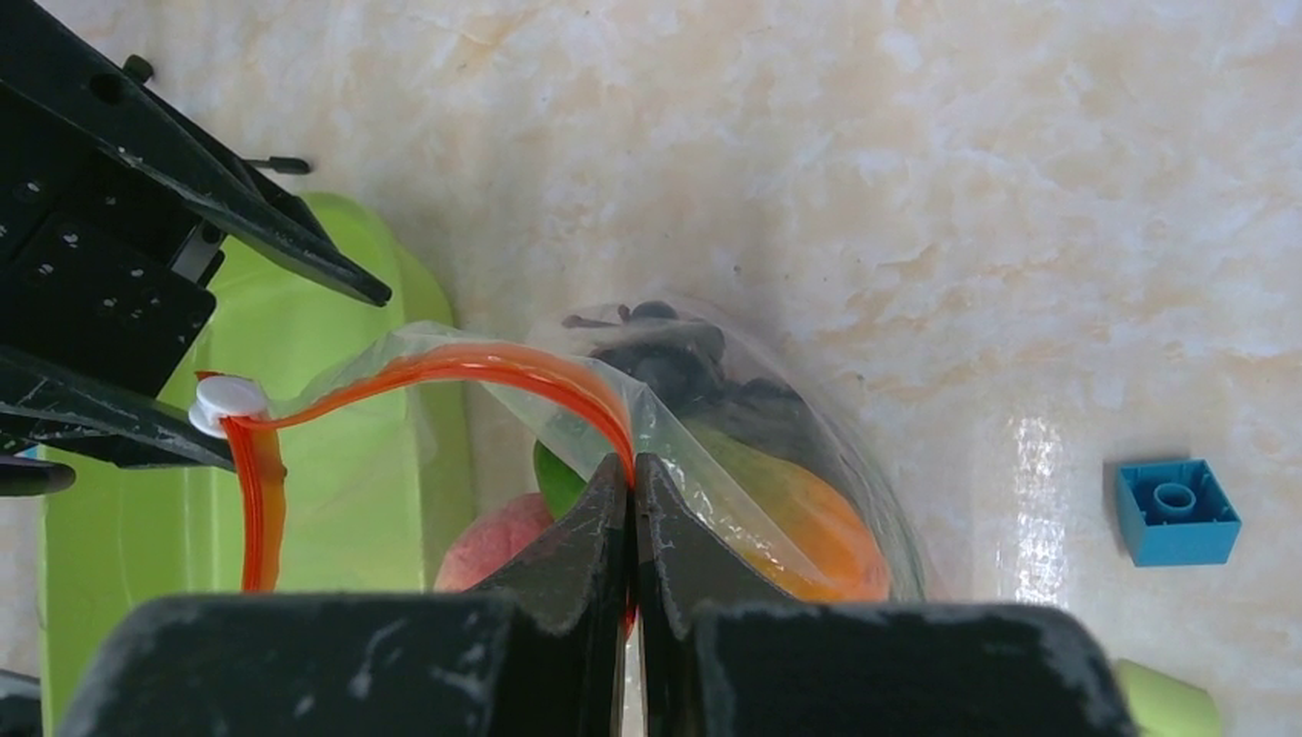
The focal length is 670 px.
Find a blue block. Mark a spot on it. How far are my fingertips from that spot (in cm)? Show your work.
Where the fingertips would meet: pixel (633, 465), depth ≈ 14.9 cm
Blue block: pixel (1178, 518), depth ≈ 26.2 cm
Forward = object depth − fingertip depth = 26.2 − 14.9 = 11.3 cm
Right of the fingertips ≈ 21.4 cm
Down from the fingertips ≈ 3.7 cm
Total distance = √(forward² + right² + down²) = √(11.3² + 21.4² + 3.7²) = 24.5 cm
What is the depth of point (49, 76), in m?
0.158
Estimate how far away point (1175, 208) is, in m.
0.286
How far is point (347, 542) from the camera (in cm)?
41.9
